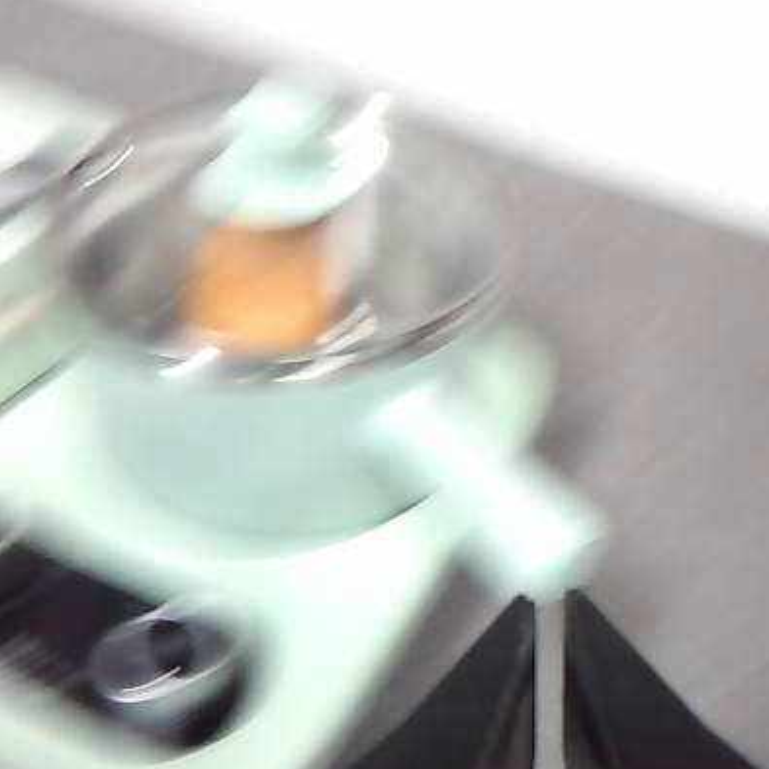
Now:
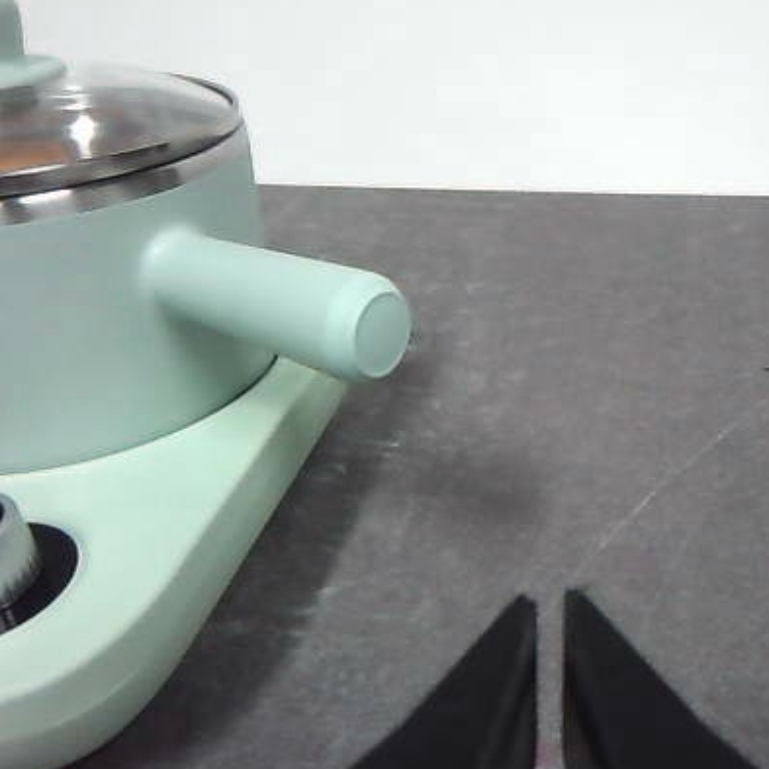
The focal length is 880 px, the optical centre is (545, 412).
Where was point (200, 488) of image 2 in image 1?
[377, 609]
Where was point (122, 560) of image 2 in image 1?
[307, 681]
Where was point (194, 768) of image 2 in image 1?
out of view
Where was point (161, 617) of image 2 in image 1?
[329, 746]
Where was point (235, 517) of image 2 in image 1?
[399, 638]
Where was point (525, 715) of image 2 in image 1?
on the gripper
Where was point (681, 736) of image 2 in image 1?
on the gripper
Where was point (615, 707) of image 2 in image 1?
on the gripper
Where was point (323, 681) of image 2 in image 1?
out of view
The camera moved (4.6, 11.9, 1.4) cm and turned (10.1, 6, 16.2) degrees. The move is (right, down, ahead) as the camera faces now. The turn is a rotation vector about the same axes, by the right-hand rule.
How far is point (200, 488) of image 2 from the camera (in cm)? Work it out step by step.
In image 1: (377, 609)
Lens distortion: small
Corrected for the turn = (377, 609) rotated by (-10.1, -6, -16.2) degrees = (357, 843)
Disparity in y = 843 - 488 = 355 px
Pixels from centre = 843 - 412 = 431 px
Depth = (focal length × move down - pixels from centre × move ahead) / disparity = (880 × 11.9 - 431 × 1.4) / 355 = (10472 - 603.4) / 355 = 9868.6 / 355 = 27.8 cm
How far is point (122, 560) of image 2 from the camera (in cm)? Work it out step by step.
In image 1: (307, 681)
Lens distortion: small
Corrected for the turn = (307, 681) rotated by (-10.1, -6, -16.2) degrees = (301, 951)
Disparity in y = 951 - 560 = 391 px
Pixels from centre = 951 - 412 = 539 px
Depth = (focal length × move down - pixels from centre × move ahead) / disparity = (880 × 11.9 - 539 × 1.4) / 391 = (10472 - 754.6) / 391 = 9717.4 / 391 = 24.9 cm
